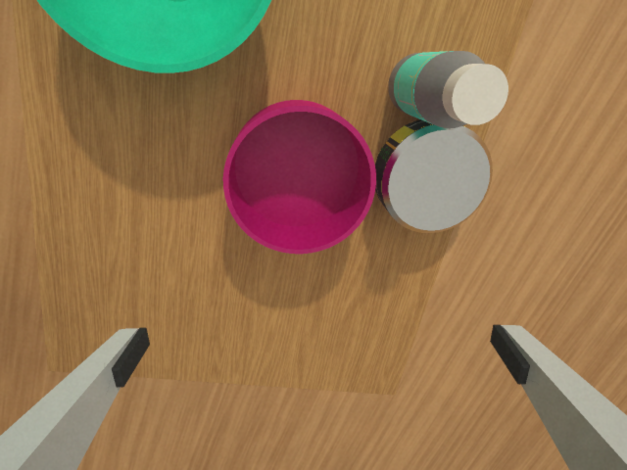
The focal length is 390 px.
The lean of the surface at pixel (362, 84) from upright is 90°.
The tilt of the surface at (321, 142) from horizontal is 0°.
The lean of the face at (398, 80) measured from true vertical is 0°.
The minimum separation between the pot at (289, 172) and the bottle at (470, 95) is 1.4 inches.
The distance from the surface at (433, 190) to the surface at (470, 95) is 3.9 inches.
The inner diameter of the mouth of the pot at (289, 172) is 3.8 inches.
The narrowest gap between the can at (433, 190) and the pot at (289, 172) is 0.4 inches.
